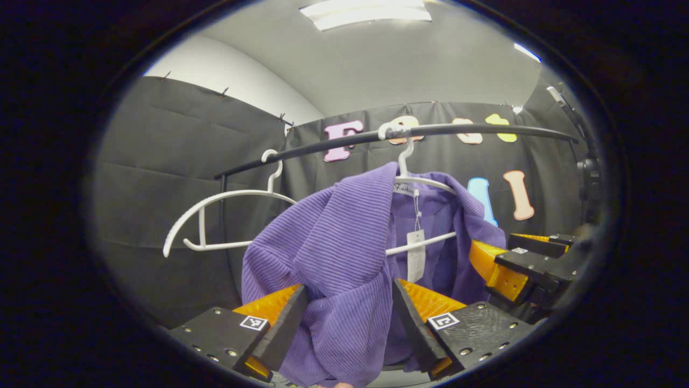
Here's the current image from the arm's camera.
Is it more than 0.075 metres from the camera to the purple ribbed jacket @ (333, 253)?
yes
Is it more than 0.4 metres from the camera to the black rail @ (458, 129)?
no
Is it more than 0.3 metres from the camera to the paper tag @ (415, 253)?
no
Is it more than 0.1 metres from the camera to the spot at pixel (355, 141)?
yes
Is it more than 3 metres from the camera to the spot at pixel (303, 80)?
no
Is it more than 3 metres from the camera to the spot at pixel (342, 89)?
no
